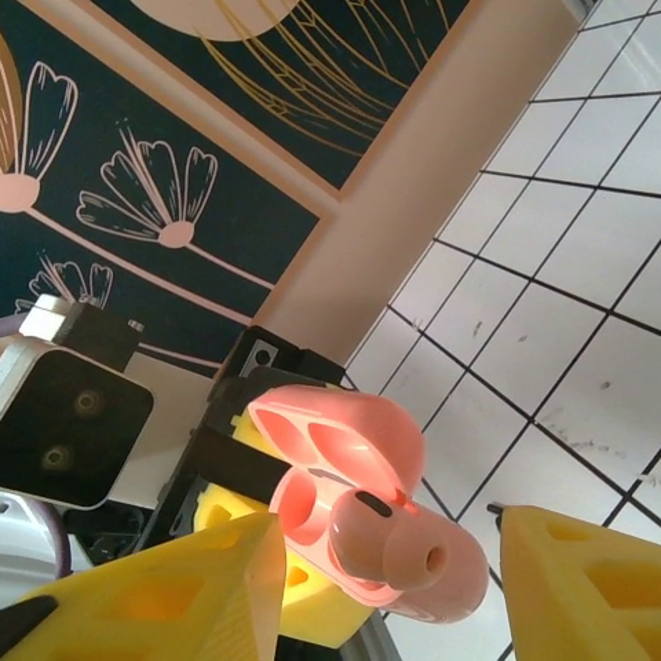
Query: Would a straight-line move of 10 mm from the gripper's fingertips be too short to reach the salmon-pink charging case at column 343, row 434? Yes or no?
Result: Yes
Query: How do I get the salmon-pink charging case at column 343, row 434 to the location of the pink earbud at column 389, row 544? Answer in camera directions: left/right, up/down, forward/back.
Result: Right 9 mm; down 17 mm; back 15 mm
